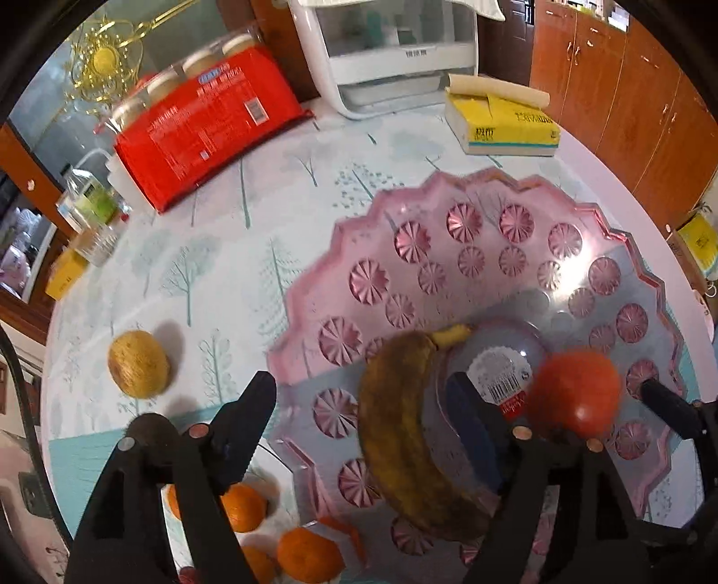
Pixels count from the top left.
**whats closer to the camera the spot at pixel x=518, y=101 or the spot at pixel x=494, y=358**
The spot at pixel x=494, y=358

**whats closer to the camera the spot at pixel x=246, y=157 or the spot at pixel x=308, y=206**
The spot at pixel x=308, y=206

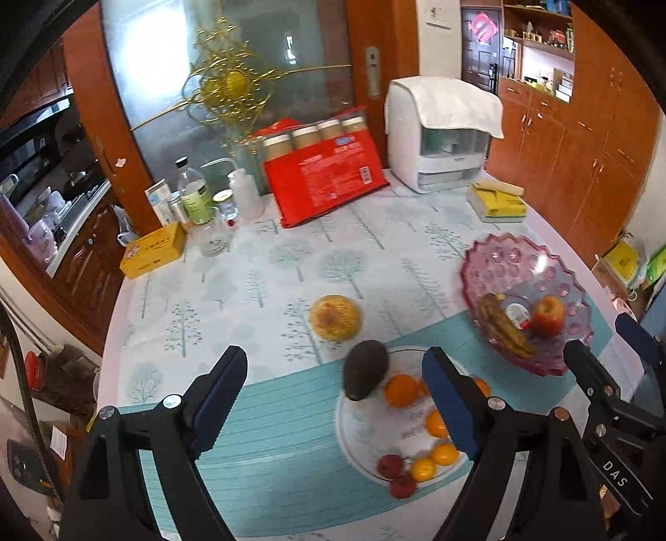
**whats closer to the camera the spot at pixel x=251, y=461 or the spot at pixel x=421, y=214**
The spot at pixel x=251, y=461

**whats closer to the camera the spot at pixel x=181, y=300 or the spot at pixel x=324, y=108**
The spot at pixel x=181, y=300

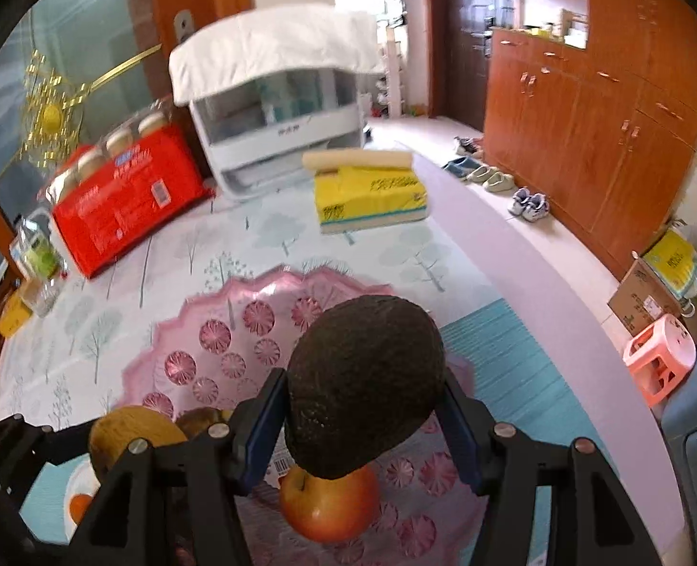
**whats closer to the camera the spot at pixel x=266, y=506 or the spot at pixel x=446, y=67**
The spot at pixel x=266, y=506

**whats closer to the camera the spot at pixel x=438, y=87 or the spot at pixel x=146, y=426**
The spot at pixel x=146, y=426

